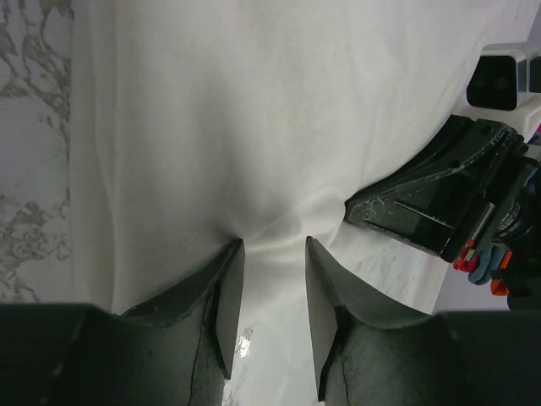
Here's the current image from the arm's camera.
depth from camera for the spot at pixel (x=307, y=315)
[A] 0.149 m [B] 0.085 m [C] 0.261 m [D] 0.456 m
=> [C] 0.261 m
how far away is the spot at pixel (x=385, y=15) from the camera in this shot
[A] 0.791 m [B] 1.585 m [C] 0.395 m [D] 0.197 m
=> [D] 0.197 m
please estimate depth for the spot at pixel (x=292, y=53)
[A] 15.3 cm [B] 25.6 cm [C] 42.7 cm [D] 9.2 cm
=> [A] 15.3 cm
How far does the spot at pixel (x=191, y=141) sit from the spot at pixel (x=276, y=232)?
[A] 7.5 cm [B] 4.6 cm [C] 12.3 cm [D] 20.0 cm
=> [A] 7.5 cm
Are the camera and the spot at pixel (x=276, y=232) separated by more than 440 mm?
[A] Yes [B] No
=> [B] No
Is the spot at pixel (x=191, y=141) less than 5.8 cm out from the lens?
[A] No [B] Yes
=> [A] No
